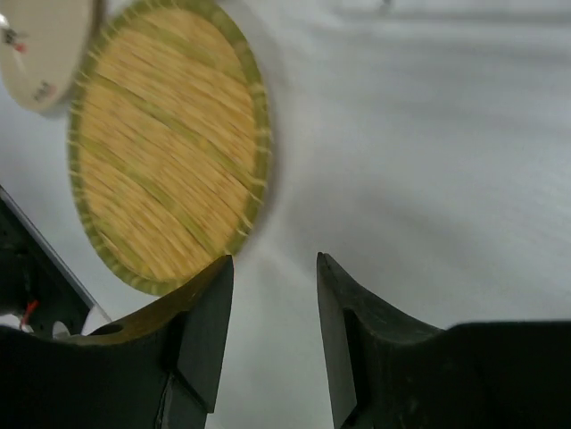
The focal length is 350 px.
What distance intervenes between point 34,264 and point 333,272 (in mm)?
325

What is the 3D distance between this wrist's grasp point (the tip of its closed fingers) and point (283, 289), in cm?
5.8

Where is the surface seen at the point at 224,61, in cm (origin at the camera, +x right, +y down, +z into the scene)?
(-3.5, -8.8, 19.8)

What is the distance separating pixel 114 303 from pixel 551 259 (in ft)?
0.958

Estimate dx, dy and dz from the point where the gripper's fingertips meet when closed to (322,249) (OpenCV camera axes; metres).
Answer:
(0.024, -0.002, 0.040)

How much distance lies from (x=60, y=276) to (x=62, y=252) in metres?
0.024

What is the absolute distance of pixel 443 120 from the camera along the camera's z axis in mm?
154

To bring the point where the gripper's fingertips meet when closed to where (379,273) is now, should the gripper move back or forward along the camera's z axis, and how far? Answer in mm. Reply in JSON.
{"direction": "forward", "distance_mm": 24}

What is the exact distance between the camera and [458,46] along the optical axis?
150 mm

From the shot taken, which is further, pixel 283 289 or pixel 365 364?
pixel 283 289

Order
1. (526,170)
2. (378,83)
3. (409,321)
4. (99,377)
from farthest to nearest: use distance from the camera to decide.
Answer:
(378,83) > (526,170) > (409,321) > (99,377)

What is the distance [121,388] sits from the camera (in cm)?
5.3

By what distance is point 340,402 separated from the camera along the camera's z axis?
0.079 meters

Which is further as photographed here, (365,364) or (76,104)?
(76,104)

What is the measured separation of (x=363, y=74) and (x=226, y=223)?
10.9 cm

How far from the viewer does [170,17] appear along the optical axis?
215mm

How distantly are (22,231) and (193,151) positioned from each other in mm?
245

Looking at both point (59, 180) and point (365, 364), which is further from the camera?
point (59, 180)

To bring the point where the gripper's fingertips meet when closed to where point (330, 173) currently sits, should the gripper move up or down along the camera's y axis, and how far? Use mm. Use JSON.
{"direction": "up", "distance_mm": 42}

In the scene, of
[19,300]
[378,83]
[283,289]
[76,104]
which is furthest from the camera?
[19,300]

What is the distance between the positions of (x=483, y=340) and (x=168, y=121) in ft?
0.742

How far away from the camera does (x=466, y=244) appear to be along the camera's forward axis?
0.153 meters

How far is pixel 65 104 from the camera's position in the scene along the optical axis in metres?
0.308

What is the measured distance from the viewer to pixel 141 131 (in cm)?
23.8

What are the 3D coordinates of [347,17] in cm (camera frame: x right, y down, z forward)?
(3.0, -9.9, 17.4)

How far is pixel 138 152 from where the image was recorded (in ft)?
0.791

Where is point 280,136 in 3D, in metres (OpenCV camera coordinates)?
(-0.004, -0.045, 0.197)
